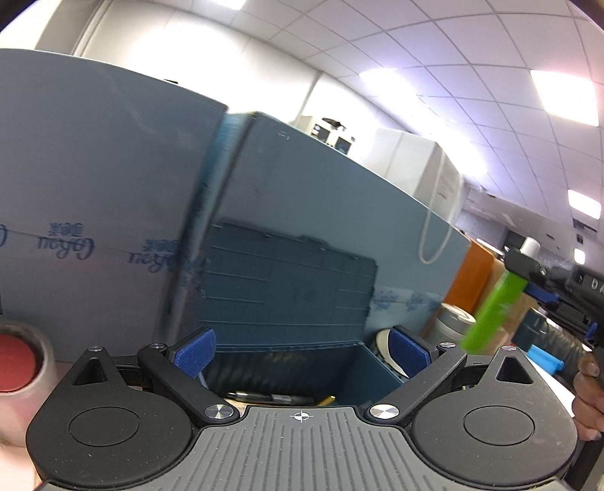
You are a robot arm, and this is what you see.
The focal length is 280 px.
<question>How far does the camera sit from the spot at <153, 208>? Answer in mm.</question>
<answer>194 mm</answer>
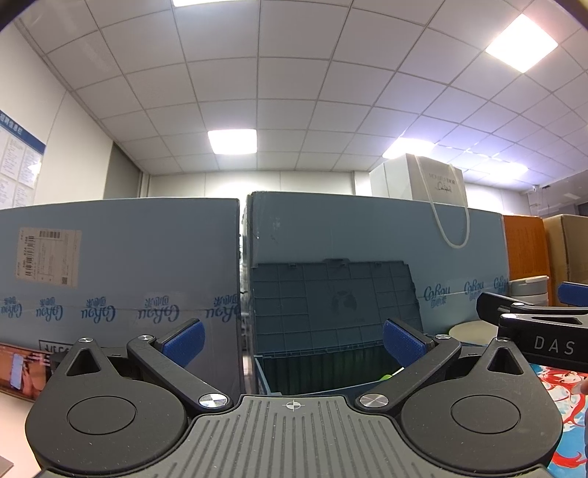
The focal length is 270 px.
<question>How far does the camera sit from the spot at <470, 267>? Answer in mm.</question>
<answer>369 mm</answer>
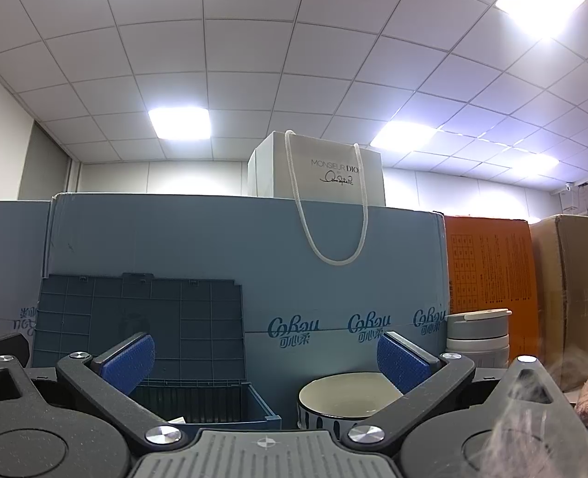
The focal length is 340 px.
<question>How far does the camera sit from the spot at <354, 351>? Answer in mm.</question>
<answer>347 mm</answer>
